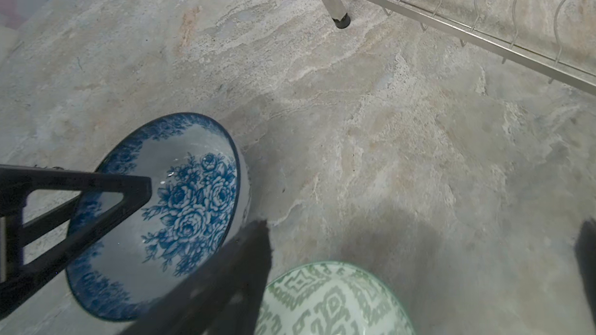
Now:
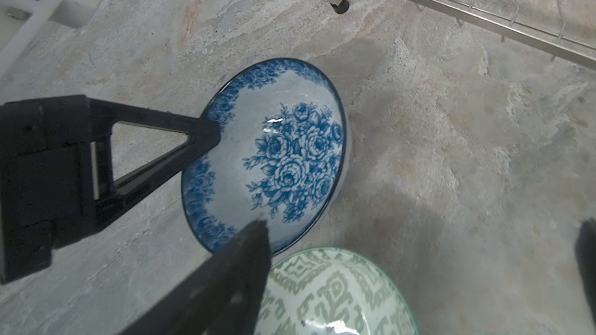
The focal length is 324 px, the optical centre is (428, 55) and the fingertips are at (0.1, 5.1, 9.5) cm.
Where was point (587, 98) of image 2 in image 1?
[579, 119]
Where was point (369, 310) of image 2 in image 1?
[366, 326]
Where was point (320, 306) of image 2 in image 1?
[316, 322]
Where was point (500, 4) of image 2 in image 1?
[497, 26]
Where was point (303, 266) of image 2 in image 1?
[303, 281]
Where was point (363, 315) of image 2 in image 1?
[360, 331]
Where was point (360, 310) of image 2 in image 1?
[357, 327]
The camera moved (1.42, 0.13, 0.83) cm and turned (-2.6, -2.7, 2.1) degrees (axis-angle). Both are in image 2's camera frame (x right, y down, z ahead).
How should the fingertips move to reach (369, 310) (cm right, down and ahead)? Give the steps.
In image 1: (366, 326)
Lens distortion: small
Corrected for the turn = (366, 326) rotated by (2.6, 2.7, -2.1) degrees = (393, 302)
Parallax in x = 393 - 369 = 24 px
Pixels from centre = 393 - 428 = -35 px
Depth = (focal length * move right - pixels from centre * move ahead) / parallax = (324 * 1.42 - (-35) * 0.83) / 24 = (460.08 - (-29.05)) / 24 = 489.13 / 24 = 20.4 cm
Right of the camera: about -3.6 cm
Down from the camera: about 15.0 cm
From the fingertips = (right, down, depth) - fingertips = (-3.6, 15.0, 20.4) - (0.1, 5.1, 9.5) = (-3.7, 9.9, 10.9) cm
Would closing now pinch that exact spot? no
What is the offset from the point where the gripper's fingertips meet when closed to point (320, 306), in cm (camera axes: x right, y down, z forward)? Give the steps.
In image 1: (316, 322)
Lens distortion: small
Corrected for the turn = (316, 322) rotated by (2.6, 2.7, -2.1) degrees = (345, 298)
Parallax in x = 345 - 320 = 25 px
Pixels from centre = 345 - 428 = -83 px
Depth = (focal length * move right - pixels from centre * move ahead) / parallax = (324 * 1.42 - (-83) * 0.83) / 25 = (460.08 - (-68.89)) / 25 = 528.97 / 25 = 21.2 cm
Right of the camera: about -7.0 cm
Down from the camera: about 15.4 cm
From the fingertips = (right, down, depth) - fingertips = (-7.0, 15.4, 21.2) - (0.1, 5.1, 9.5) = (-7.1, 10.3, 11.7) cm
Would closing now pinch that exact spot? no
